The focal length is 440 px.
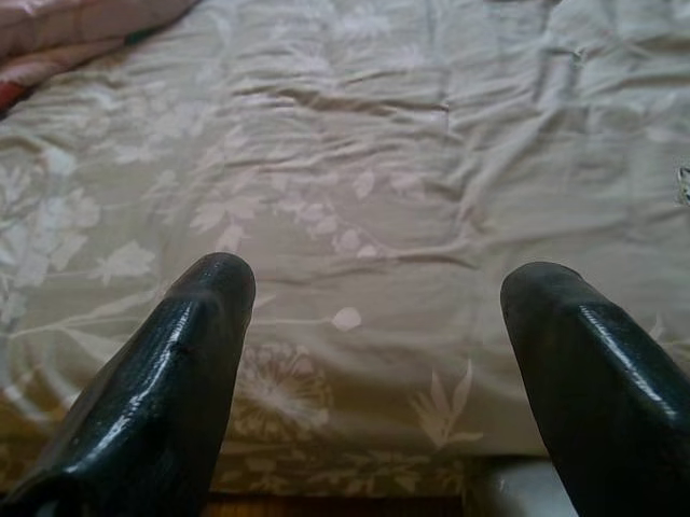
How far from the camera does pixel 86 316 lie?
382mm

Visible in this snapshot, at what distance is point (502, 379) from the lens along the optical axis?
311 mm

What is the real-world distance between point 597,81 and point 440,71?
17.1cm

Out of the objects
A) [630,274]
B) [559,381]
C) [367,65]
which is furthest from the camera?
[367,65]

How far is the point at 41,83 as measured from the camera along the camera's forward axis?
59.3cm

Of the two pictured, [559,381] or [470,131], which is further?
[470,131]

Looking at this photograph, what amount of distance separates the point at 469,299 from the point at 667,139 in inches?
10.24

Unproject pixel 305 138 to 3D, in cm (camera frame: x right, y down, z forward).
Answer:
(-4.1, -13.5, 47.8)

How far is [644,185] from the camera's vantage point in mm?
379

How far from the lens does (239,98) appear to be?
1.749 ft

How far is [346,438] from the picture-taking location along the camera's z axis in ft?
1.091

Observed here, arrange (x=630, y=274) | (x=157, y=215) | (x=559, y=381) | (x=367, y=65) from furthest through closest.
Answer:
1. (x=367, y=65)
2. (x=157, y=215)
3. (x=630, y=274)
4. (x=559, y=381)

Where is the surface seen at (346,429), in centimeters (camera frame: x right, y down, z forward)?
(0.3, 12.8, 33.0)

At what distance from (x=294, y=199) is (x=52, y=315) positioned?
241 millimetres

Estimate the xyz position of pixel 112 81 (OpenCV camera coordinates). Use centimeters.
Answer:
(-31.1, -24.4, 58.4)

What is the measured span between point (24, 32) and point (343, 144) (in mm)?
481

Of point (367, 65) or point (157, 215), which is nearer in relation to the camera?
point (157, 215)

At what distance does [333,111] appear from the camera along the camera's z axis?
0.497 m

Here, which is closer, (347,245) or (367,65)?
(347,245)

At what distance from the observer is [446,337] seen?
327mm

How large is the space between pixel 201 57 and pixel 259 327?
43.4 cm

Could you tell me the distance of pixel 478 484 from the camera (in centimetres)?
32.1

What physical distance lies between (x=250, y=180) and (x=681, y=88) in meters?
0.451
